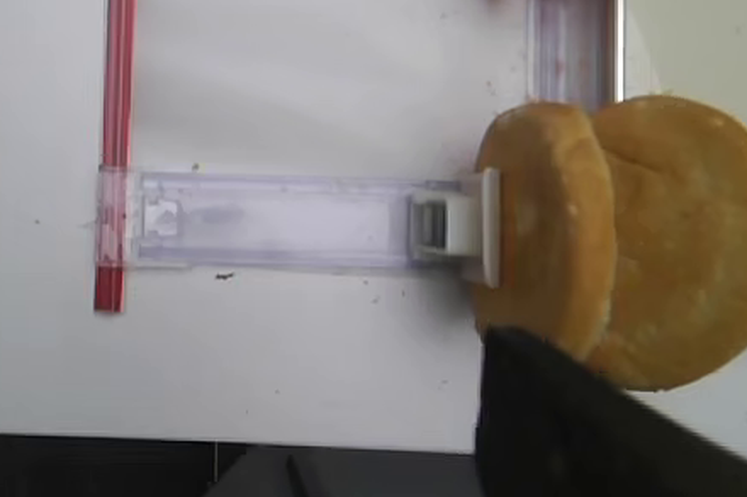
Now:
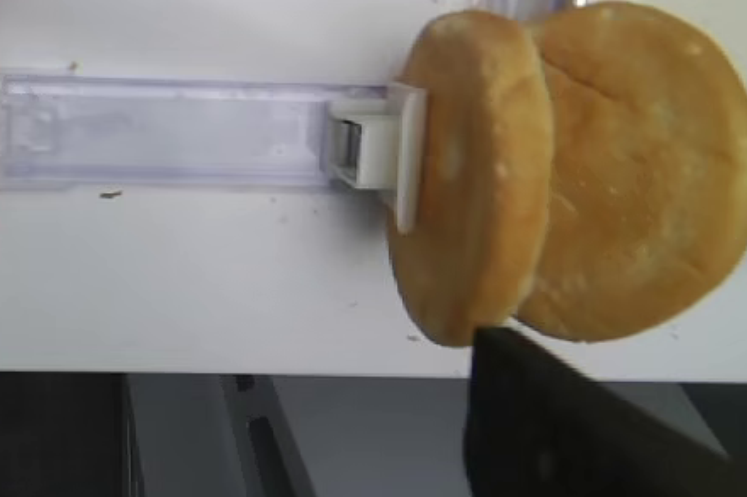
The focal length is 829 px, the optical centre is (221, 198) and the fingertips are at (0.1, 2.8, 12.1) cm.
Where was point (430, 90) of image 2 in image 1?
[501, 169]
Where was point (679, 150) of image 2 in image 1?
[720, 204]
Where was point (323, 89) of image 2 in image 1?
[406, 183]
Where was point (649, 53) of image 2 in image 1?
[681, 130]
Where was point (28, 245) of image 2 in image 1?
[153, 319]
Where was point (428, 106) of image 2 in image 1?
[501, 182]
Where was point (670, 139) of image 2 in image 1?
[710, 197]
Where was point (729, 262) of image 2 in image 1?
out of view
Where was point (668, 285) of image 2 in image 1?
[728, 322]
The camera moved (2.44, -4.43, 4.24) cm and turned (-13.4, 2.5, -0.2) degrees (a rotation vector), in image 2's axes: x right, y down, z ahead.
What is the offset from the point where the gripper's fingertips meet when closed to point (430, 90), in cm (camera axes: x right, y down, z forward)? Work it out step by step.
In image 1: (501, 169)
Lens distortion: small
With the camera's turn undone = (501, 169) rotated by (13.4, -2.5, 0.2) degrees = (471, -28)
Parallax in y = -28 − 90 = -118 px
Pixels from centre = -28 − 198 = -226 px
Depth = (focal length × move down − pixels from centre × move ahead) / parallax = (829 × (-4.43) − (-226) × 4.24) / (-118) = (-3672.47 − (-958.24)) / (-118) = -2714.23 / (-118) = 23.0 cm
Right of the camera = (x − centre x) × depth / focal length = (430 − 221) × 23.0 / 829 = 5.8 cm
Down from the camera = (y − centre y) × depth / focal length = (90 − 198) × 23.0 / 829 = -3.0 cm
From the fingertips = (right, down, depth) − fingertips = (5.8, -3.0, 23.0) − (0.1, 2.8, 12.1) = (5.7, -5.8, 10.9) cm
Between the fingers? no
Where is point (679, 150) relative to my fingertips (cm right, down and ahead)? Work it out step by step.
In image 1: (720, 204)
Lens distortion: small
With the camera's turn undone = (720, 204) rotated by (13.4, -2.5, 0.2) degrees = (684, 11)
Parallax in y = 11 − 150 = -139 px
Pixels from centre = 11 − 198 = -187 px
Depth = (focal length × move down − pixels from centre × move ahead) / parallax = (829 × (-4.43) − (-187) × 4.24) / (-139) = (-3672.47 − (-792.88)) / (-139) = -2879.59 / (-139) = 20.7 cm
Right of the camera = (x − centre x) × depth / focal length = (679 − 221) × 20.7 / 829 = 11.4 cm
Down from the camera = (y − centre y) × depth / focal length = (150 − 198) × 20.7 / 829 = -1.2 cm
From the fingertips = (right, down, depth) − fingertips = (11.4, -1.2, 20.7) − (0.1, 2.8, 12.1) = (11.3, -4.0, 8.6) cm
Between the fingers? no
